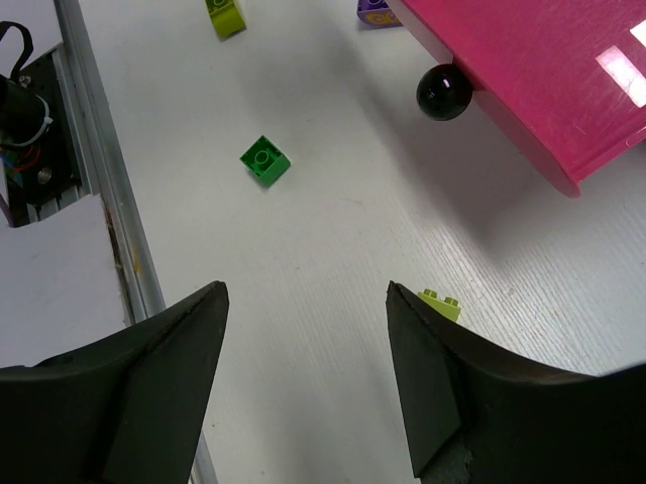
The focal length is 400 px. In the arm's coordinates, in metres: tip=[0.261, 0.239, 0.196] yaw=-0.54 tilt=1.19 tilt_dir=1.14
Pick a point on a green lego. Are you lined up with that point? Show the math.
Green lego: at (263, 158)
Spot straight below the gripper: (374, 330)
Offset right in the image ≈ -0.097 m
Offset up in the image ≈ 0.159 m
Image right, in the arm's axes = (cos(yaw), sin(yaw)) = (cos(-0.54), sin(-0.54)) = (0.858, -0.514)
Image up, in the arm's axes = (-sin(yaw), cos(yaw)) = (0.514, 0.858)
Move = offset right × image right + offset up × image up = -0.097 × (0.858, -0.514) + 0.159 × (0.514, 0.858) = (-0.001, 0.186) m
Target = tip + move = (0.261, 0.239) + (-0.001, 0.186) = (0.260, 0.425) m
Length of the move = √((-0.001)² + 0.186²) = 0.186 m
Lined up (within 0.02 m)? 0.186 ≥ 0.02, so no
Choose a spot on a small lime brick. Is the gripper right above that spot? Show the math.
Small lime brick: at (223, 19)
Spot straight below the gripper: (374, 330)
Offset right in the image ≈ -0.147 m
Offset up in the image ≈ 0.325 m
Image right, in the arm's axes = (cos(yaw), sin(yaw)) = (cos(-0.54), sin(-0.54)) = (0.858, -0.514)
Image up, in the arm's axes = (-sin(yaw), cos(yaw)) = (0.514, 0.858)
Move = offset right × image right + offset up × image up = -0.147 × (0.858, -0.514) + 0.325 × (0.514, 0.858) = (0.041, 0.354) m
Target = tip + move = (0.261, 0.239) + (0.041, 0.354) = (0.302, 0.593) m
Length of the move = √(0.041² + 0.354²) = 0.356 m
Lined up (within 0.02 m)? 0.356 ≥ 0.02, so no
